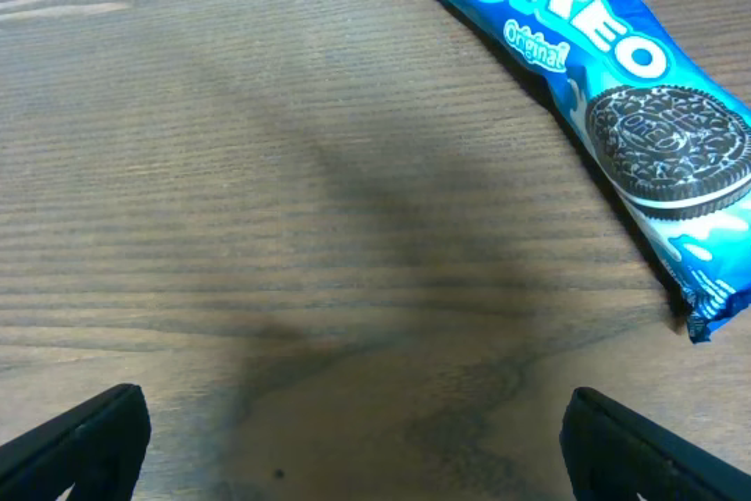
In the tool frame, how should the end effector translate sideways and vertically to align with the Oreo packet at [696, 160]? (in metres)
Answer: 0.093 m to the right / 0.041 m up
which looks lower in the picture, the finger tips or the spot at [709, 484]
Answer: the spot at [709, 484]
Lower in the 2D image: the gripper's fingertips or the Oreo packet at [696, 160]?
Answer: the gripper's fingertips
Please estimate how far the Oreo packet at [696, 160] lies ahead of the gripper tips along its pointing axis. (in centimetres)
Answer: around 4.9 cm
